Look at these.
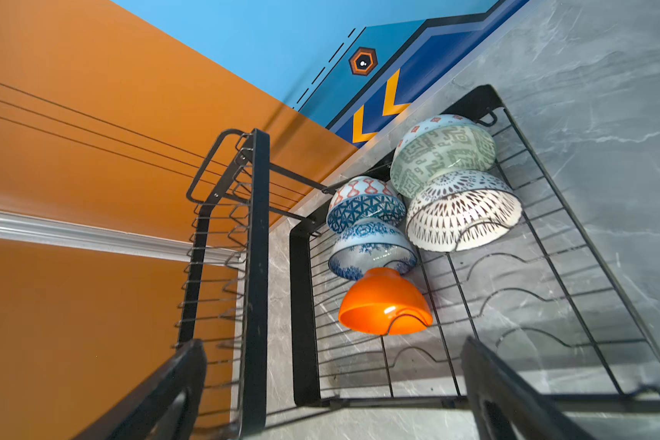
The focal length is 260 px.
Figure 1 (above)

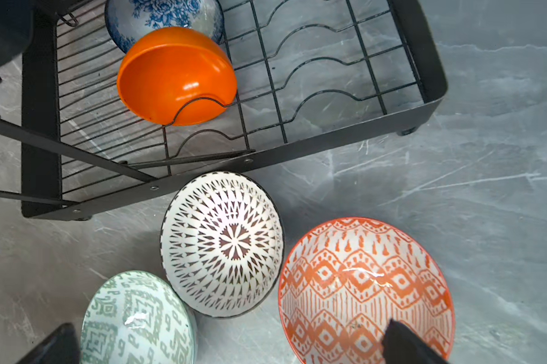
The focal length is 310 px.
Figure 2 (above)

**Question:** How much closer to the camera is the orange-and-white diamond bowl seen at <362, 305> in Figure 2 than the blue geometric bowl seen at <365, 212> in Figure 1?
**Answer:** 3.1 in

